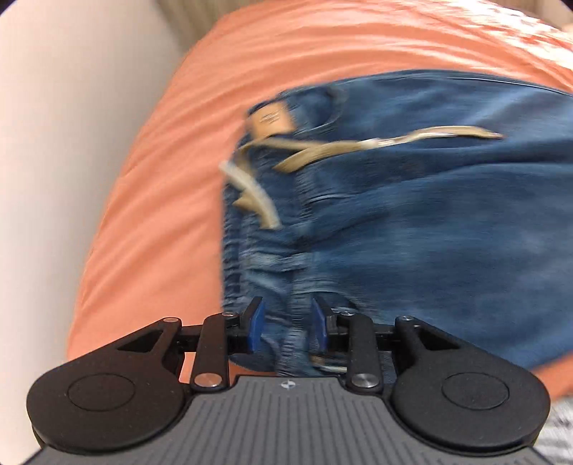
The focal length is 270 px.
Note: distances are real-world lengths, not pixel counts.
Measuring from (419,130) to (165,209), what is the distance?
0.33 m

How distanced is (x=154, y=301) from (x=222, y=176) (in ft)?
0.53

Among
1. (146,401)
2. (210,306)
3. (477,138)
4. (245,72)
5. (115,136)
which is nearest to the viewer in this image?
(146,401)

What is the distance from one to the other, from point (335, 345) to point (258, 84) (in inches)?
17.70

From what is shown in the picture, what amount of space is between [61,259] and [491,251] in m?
0.93

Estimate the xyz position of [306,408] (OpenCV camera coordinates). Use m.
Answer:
(0.004, 0.038, 0.053)

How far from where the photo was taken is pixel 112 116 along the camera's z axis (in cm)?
81.6

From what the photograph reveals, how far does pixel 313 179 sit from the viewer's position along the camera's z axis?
0.879 ft

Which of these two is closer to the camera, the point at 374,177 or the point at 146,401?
the point at 146,401

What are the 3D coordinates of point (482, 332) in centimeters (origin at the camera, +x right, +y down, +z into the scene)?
(16.8, 7.9, 17.7)

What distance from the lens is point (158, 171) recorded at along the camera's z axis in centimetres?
34.7

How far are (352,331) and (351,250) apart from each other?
0.14 meters

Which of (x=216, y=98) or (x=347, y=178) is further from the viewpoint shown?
(x=216, y=98)

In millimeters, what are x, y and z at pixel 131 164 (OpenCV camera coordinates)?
(-268, -132, 394)

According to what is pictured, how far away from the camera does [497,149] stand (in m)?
0.25

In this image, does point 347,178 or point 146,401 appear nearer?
point 146,401

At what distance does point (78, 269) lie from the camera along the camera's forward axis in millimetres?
636

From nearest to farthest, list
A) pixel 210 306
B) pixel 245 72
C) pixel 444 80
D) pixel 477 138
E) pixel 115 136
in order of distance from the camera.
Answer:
pixel 210 306 < pixel 477 138 < pixel 444 80 < pixel 245 72 < pixel 115 136

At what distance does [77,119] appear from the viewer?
638 millimetres

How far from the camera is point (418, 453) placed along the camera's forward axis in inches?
1.42

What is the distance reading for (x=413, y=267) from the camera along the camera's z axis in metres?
0.22

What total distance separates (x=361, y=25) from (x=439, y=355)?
692 millimetres

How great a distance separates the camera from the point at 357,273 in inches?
8.67
